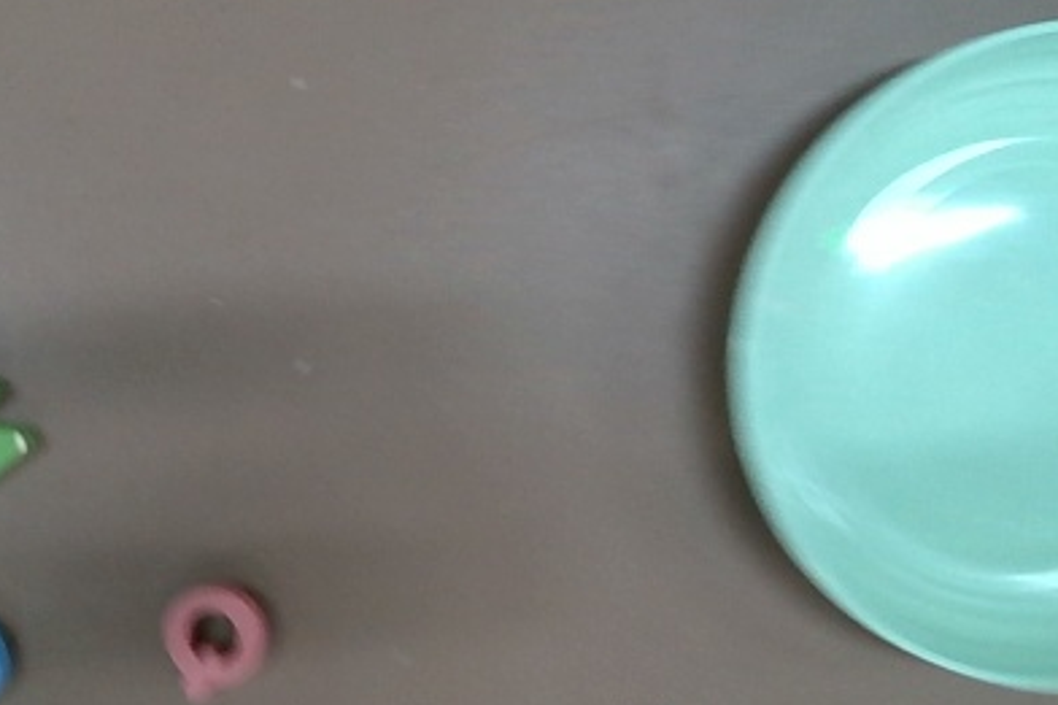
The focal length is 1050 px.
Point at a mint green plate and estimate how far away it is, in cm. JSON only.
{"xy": [981, 368], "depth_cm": 32.5}
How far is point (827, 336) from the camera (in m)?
0.324
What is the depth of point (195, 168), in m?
0.340
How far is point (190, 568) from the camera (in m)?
0.351
